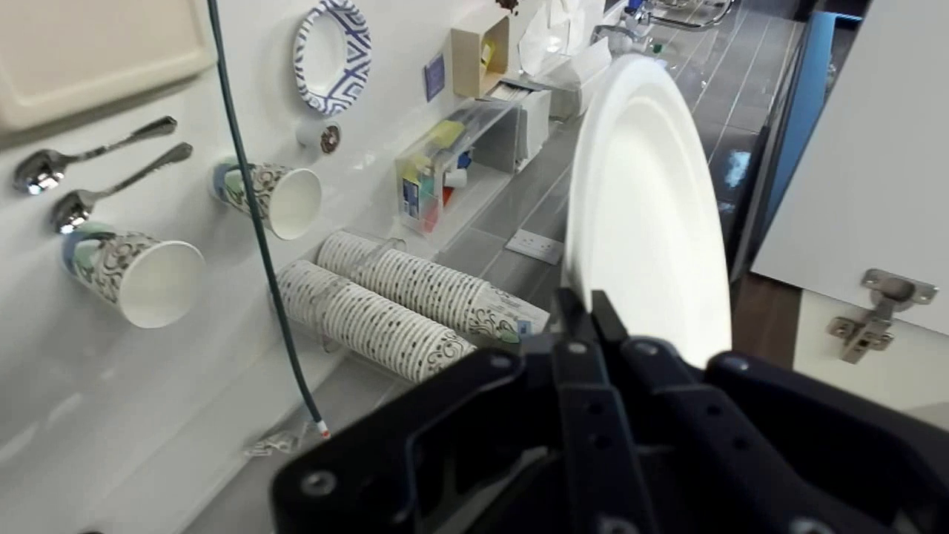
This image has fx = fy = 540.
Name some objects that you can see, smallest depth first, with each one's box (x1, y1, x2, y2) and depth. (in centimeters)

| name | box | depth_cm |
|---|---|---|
| beige plastic tray | [0, 0, 216, 135] | 39.9 |
| metal spoon | [13, 116, 177, 195] | 47.4 |
| patterned paper cup | [62, 222, 205, 329] | 49.6 |
| metal spoon | [50, 142, 193, 234] | 51.3 |
| metal cabinet hinge | [827, 268, 939, 363] | 53.2 |
| patterned paper cup | [211, 159, 322, 240] | 62.5 |
| blue patterned paper plate | [293, 0, 371, 116] | 74.6 |
| clear plastic organizer | [287, 229, 406, 353] | 79.7 |
| patterned paper cup | [464, 285, 549, 343] | 81.9 |
| clear plastic organizer | [395, 101, 515, 234] | 102.3 |
| beige wooden box | [452, 4, 509, 98] | 108.6 |
| white electrical outlet | [506, 229, 564, 266] | 113.4 |

